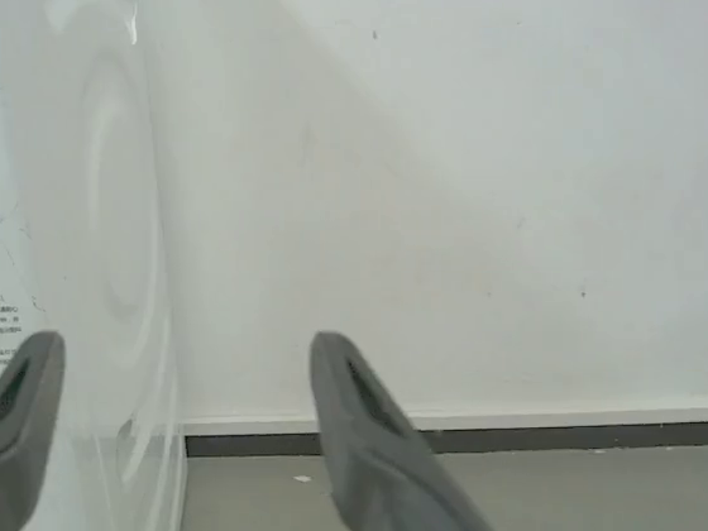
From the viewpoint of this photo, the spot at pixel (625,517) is 0.910 m away.
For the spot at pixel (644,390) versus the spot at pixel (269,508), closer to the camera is the spot at pixel (269,508).
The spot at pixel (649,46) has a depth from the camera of 0.870 m.
